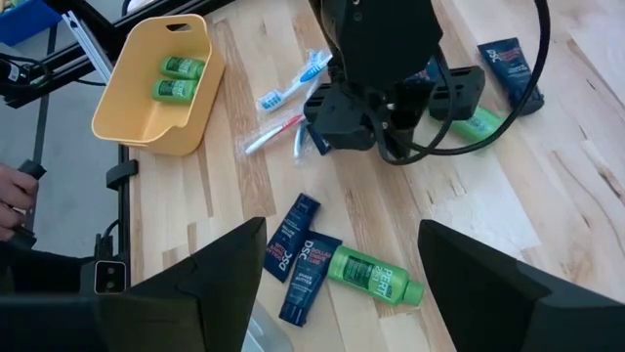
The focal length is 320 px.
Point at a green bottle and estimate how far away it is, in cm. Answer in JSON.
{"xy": [367, 274], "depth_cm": 32.3}
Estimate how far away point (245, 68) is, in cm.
50.0
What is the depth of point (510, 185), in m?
0.333
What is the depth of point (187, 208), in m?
0.448
